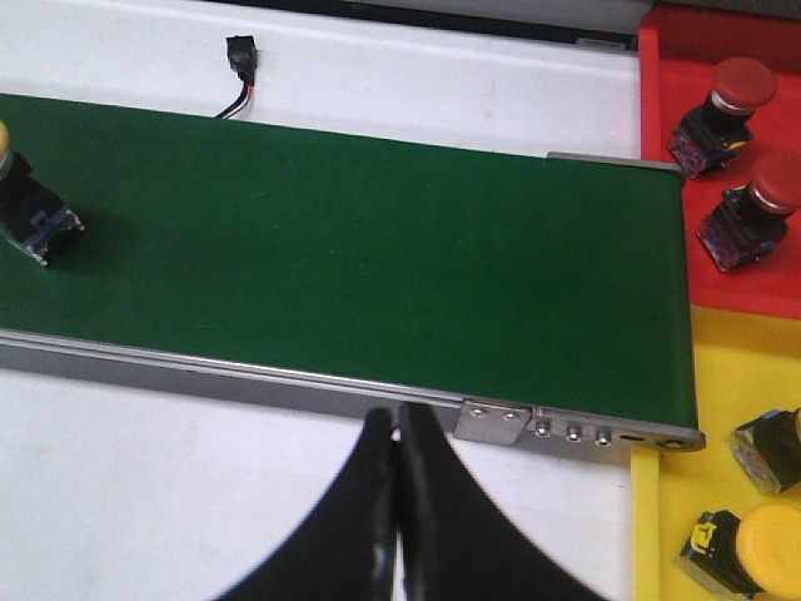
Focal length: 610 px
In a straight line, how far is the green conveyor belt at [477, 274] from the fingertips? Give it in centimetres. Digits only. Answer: 21.4
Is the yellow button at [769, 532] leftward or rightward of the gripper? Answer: right
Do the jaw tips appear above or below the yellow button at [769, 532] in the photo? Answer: Above
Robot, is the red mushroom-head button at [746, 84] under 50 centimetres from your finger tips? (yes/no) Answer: Yes
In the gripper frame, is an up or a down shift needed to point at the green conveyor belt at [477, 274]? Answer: down
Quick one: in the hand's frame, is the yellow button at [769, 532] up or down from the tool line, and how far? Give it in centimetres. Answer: 11.6 down
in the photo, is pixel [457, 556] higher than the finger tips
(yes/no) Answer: No
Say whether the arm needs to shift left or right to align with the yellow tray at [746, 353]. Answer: right
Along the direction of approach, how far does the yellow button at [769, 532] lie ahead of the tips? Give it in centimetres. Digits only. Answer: 10.9
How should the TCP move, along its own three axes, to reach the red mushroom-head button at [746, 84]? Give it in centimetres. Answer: 20.3 right, then 5.3 up, then 29.2 forward
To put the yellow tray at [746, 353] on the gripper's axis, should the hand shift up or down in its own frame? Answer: down
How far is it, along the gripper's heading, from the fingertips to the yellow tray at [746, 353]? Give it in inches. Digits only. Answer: 9.4
